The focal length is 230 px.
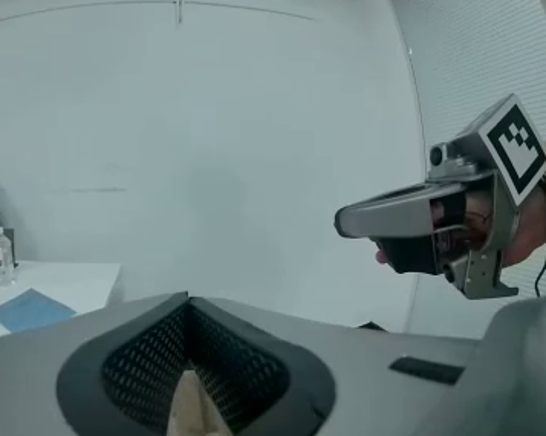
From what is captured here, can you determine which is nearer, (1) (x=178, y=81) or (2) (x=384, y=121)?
(1) (x=178, y=81)

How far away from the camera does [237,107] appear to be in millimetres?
1102

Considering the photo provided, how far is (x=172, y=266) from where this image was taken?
107.8 centimetres

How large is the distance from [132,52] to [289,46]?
0.92m

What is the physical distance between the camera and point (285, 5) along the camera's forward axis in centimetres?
114.5

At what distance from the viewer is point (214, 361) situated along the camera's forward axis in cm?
8.6

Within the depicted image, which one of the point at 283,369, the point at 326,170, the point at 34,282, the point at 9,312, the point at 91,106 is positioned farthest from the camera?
the point at 326,170

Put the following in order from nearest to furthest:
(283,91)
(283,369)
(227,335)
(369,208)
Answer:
(283,369), (227,335), (369,208), (283,91)

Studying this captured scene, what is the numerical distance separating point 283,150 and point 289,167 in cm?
9.7

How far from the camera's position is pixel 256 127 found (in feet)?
3.81

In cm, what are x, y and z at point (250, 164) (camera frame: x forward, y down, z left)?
(117.3, -27.3, 11.0)

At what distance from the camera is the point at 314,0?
4.051ft

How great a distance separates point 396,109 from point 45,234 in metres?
2.35

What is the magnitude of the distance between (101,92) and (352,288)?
6.226ft

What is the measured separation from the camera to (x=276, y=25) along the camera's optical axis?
1134mm

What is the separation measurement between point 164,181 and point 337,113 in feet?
3.60

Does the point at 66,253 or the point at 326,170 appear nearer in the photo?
the point at 66,253

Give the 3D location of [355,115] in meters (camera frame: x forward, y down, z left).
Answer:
(1.442, -0.627, -0.559)

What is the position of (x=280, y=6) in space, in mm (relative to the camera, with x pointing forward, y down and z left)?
(1133, -1291, -155)

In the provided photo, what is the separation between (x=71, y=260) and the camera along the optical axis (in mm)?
850

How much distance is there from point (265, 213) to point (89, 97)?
3.602ft

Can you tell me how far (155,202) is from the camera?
0.99 meters
